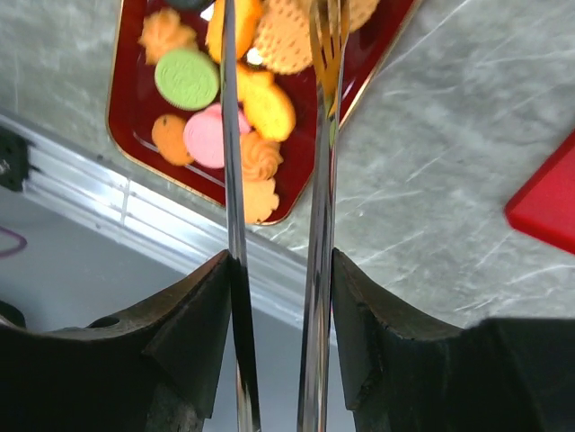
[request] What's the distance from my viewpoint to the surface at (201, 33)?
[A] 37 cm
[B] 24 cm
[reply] B
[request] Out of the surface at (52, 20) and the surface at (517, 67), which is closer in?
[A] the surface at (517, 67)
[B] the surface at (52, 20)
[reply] A
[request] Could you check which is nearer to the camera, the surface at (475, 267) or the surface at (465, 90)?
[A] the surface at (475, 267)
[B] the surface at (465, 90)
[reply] B
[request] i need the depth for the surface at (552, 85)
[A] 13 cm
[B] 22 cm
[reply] B
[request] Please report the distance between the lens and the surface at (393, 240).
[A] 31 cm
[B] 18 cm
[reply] A
